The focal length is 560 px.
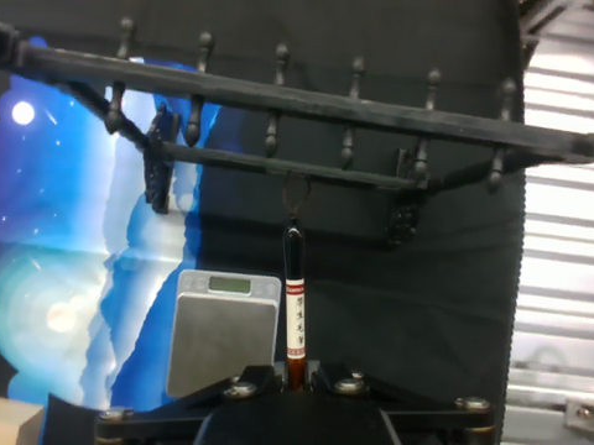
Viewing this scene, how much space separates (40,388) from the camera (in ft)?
1.876

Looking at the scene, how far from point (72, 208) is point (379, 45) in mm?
366

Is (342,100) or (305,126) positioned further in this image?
(305,126)

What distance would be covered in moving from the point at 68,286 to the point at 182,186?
153 mm

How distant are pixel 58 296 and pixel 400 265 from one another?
35.4 centimetres

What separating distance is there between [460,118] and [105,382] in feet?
1.540

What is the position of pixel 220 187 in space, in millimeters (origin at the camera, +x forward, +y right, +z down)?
(590, -80, -37)

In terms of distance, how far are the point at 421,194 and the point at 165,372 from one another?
1.035 ft

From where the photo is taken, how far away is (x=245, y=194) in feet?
1.938

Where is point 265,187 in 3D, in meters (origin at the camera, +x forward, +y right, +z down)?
(0.592, -0.033, -0.037)

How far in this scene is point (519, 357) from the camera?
599 millimetres

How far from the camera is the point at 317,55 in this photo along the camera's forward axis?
0.598 m

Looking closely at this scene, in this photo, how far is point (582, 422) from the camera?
58.9cm

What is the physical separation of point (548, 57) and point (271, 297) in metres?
0.398

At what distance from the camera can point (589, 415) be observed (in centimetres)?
58.4

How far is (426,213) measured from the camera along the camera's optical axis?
599mm

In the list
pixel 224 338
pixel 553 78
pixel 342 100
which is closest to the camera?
pixel 342 100

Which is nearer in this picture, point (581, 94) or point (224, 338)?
point (224, 338)

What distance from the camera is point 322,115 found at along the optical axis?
252 millimetres

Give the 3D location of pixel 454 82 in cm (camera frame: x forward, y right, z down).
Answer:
(60.3, 17.1, -15.2)

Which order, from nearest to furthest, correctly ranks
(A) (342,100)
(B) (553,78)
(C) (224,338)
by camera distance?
(A) (342,100), (C) (224,338), (B) (553,78)

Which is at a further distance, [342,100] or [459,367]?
[459,367]

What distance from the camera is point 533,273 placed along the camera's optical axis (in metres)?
0.603
